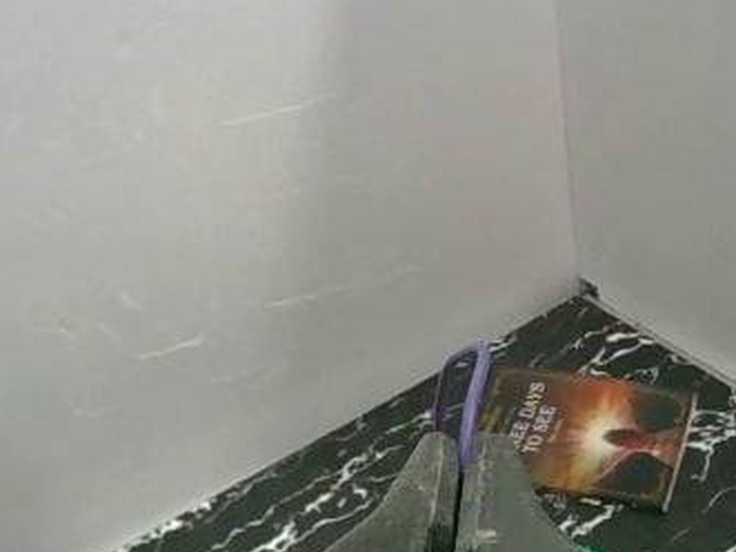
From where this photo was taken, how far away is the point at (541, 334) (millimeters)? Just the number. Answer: 1071
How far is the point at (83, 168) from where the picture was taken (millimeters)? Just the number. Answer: 819
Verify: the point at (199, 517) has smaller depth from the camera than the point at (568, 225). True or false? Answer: true
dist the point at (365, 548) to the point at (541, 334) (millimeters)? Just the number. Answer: 997
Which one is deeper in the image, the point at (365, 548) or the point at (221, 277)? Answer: point at (221, 277)
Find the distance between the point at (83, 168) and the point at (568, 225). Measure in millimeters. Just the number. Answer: 552
